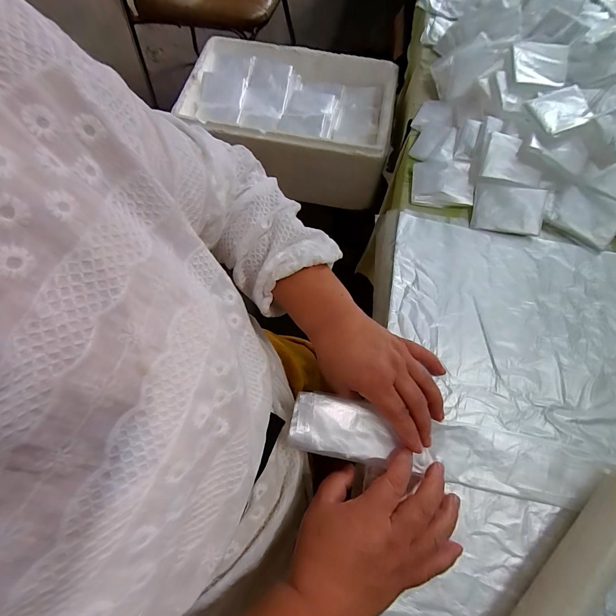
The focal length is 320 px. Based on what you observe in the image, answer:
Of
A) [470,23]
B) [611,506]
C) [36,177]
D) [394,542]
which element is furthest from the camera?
[470,23]

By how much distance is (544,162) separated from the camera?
17.03 inches

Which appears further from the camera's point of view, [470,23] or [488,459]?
[470,23]

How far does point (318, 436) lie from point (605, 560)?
266 mm

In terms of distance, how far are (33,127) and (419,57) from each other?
2.265 ft

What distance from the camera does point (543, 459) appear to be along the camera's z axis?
0.329 m

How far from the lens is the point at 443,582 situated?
0.297m

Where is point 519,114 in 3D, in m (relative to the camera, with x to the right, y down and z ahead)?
(0.300, -0.274, 0.448)

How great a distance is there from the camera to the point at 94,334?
0.602 feet

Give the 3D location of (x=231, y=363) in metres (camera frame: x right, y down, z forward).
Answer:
(-0.062, 0.045, 0.256)

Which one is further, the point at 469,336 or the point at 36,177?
the point at 469,336

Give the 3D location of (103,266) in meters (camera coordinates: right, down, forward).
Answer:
(-0.119, -0.024, 0.184)

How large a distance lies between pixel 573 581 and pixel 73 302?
1.433ft

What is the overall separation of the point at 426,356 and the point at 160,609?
0.314 m

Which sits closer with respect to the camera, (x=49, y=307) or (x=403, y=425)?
(x=49, y=307)

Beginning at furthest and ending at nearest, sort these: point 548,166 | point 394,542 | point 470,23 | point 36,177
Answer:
point 470,23 > point 548,166 > point 394,542 > point 36,177

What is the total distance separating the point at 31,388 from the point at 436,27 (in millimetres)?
819

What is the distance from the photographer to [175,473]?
0.201 m

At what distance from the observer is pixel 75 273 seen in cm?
17.4

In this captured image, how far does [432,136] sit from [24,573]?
61.5 centimetres

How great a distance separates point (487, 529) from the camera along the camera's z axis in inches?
12.31

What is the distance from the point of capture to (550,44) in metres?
0.468

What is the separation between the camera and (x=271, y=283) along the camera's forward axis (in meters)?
0.331
